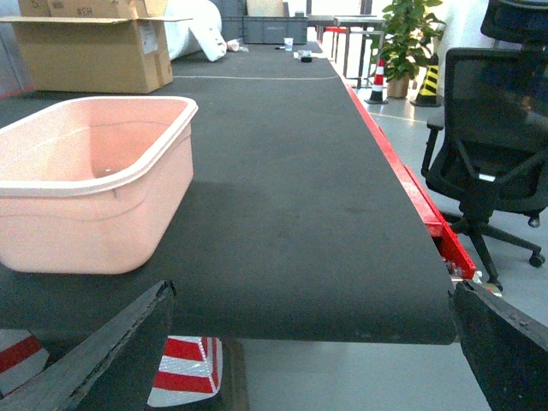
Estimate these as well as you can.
does the box at column 86, row 197 sit further than 60 centimeters away from the lens
Write 1 for yes and 0 for no.
=> 0
I'd like the distance from the camera to the surface at column 446, row 119.
=> about 143.4 centimeters
Say which is nearer to the lens: the surface at column 29, row 211 or the surface at column 448, row 117.
=> the surface at column 29, row 211
Which is farther away in this picture, the surface at column 81, row 275 or the surface at column 258, row 111?
=> the surface at column 258, row 111
How far from the camera would you say the surface at column 16, row 308 is?
=> about 42.4 centimeters
Check whether the distance from the camera to the surface at column 516, row 186 exceeds 300 centimeters. Write 1 for yes and 0 for no.
=> 0
Not the pixel distance, the real one: how far is the surface at column 81, row 275 from the box at column 86, row 197?
=> about 15.0 centimeters
